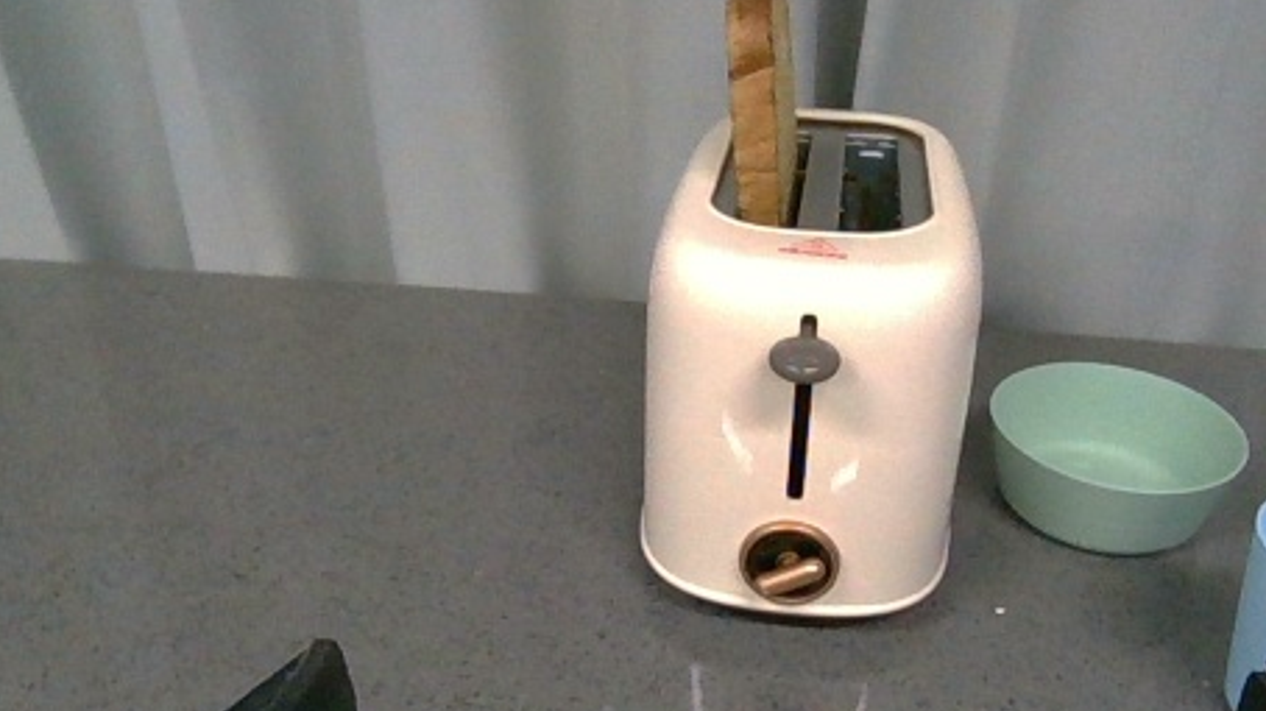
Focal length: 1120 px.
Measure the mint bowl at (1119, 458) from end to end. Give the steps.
True size ≈ 11.9 cm
Edge pixels: (996, 458), (1247, 458)
Size in the image = 1247 − 996 = 251 px
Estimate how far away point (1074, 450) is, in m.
0.597
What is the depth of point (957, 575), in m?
0.508
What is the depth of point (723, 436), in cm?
41.9
